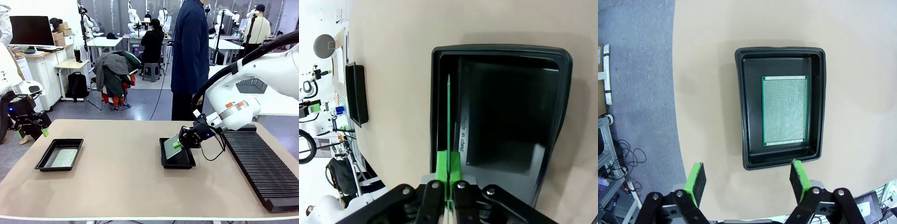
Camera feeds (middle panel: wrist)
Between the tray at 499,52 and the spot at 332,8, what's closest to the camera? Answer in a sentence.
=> Between the tray at 499,52 and the spot at 332,8, the one that comes first in depth is the tray at 499,52.
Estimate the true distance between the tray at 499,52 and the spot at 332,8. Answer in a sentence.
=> The segment joining the tray at 499,52 and the spot at 332,8 has a length of 337.8 cm.
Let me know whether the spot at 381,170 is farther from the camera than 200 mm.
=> Yes.
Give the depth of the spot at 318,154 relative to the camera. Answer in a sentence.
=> Seen from the camera, the spot at 318,154 lies at a depth of 238.1 cm.
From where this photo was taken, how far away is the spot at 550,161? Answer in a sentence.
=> Measured from the camera, the spot at 550,161 is 14.5 cm away.
